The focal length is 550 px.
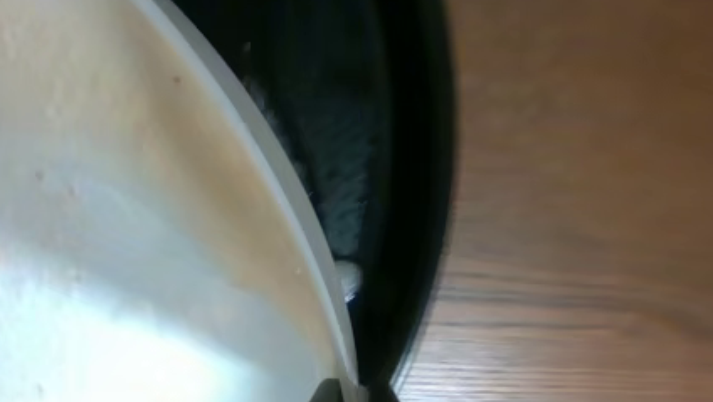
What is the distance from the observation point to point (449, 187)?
0.204 m

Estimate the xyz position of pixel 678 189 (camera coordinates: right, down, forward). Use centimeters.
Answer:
(14.1, -0.5, 23.8)

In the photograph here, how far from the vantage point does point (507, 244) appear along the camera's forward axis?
217 millimetres

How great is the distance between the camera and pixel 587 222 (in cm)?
22.6

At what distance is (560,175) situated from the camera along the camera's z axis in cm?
22.0

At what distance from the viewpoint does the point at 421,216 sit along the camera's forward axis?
19.9 centimetres

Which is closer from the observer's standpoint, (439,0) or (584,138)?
(439,0)

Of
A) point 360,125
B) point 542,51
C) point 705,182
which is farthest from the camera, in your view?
point 705,182

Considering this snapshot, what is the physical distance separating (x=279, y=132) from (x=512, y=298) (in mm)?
115

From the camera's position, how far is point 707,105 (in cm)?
23.6

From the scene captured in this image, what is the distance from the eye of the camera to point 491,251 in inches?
8.47

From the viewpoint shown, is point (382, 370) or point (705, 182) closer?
point (382, 370)

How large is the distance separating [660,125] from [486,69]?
0.281ft

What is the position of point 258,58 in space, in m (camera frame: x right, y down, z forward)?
(-0.032, -0.046, 0.177)

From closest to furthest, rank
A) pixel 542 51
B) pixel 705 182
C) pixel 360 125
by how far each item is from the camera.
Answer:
pixel 360 125 < pixel 542 51 < pixel 705 182

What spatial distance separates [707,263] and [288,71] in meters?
0.208

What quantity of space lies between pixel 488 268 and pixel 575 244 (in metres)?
0.041

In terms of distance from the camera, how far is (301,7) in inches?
7.02

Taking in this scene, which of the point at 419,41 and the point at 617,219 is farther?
the point at 617,219

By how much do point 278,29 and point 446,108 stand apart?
0.215 ft

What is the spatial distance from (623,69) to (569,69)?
0.084 ft

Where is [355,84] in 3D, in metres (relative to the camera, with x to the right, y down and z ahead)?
(0.000, -0.039, 0.186)

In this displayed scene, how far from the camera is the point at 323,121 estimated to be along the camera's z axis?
0.607ft
